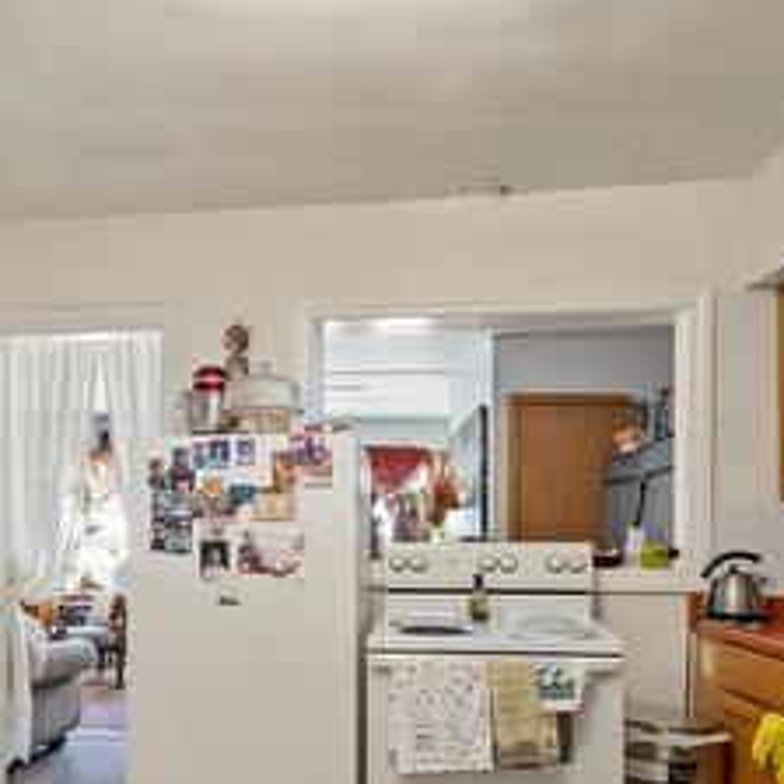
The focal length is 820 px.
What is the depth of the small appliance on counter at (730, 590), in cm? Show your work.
Edges: (734, 549), (734, 621)
Real size ≈ 25.1 cm
Size in pixels = 621 - 549 = 72 px
Depth = focal length · real size / size in pixels = 820 · 25.1 / 72 = 285.9 cm
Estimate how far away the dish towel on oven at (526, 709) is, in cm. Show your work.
Edges: (519, 659), (529, 768)
Real size ≈ 31.0 cm
Size in pixels = √((529 - 519)² + (768 - 659)²) = 109 px
Depth = focal length · real size / size in pixels = 820 · 31.0 / 109 = 233.2 cm
